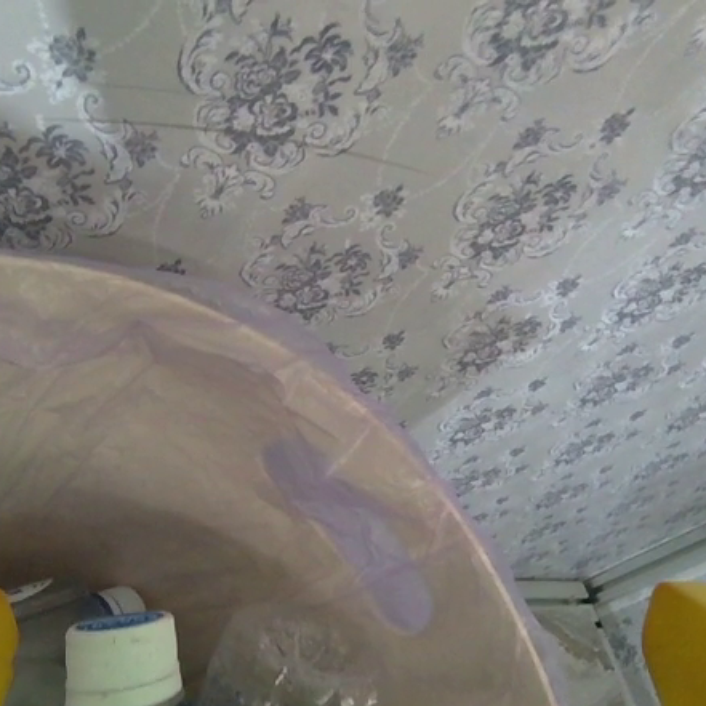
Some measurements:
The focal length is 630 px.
Query: Rotating the image by a full turn, which half holds the white cap at [122, 657], left or right?
Result: left
Query: Suppose the white cap at [122, 657] gets flicked horizontally so it crosses the whole picture before leaving. Does it go right or left?
Result: right
